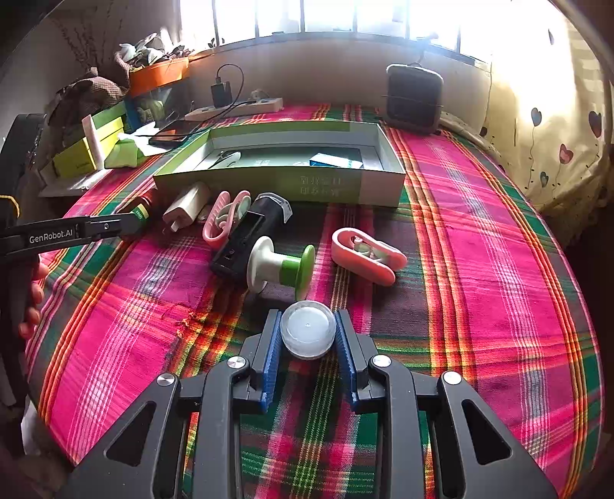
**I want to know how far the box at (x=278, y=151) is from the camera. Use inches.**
Maybe 11.2 inches.

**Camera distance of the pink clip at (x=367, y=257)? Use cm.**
Its depth is about 14.4 centimeters.

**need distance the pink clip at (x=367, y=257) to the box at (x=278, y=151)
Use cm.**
Best guess: 21.2 centimeters.

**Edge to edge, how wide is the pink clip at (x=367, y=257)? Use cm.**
Around 2.5 centimeters, I'd say.

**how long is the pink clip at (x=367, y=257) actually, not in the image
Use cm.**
I'd say 4.5 centimeters.

